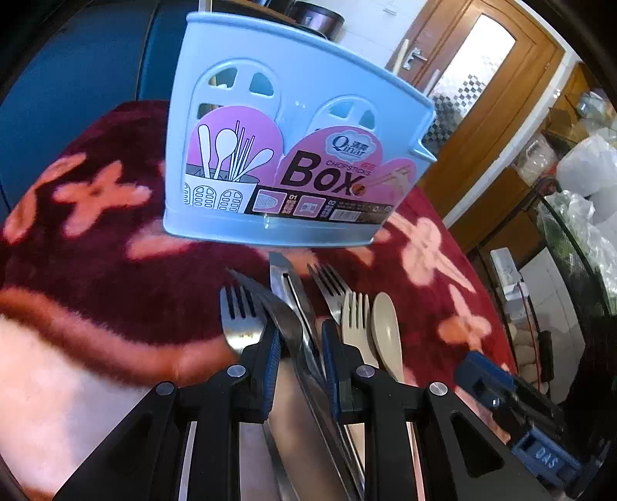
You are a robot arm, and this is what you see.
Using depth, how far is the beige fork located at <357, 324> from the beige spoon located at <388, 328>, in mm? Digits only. 24
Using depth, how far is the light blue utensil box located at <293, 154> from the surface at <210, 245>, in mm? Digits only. 80
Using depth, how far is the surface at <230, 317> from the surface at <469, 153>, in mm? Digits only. 1602
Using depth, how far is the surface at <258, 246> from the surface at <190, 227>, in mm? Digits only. 50
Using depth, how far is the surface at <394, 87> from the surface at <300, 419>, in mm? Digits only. 179
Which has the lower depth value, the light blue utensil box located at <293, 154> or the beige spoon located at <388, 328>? light blue utensil box
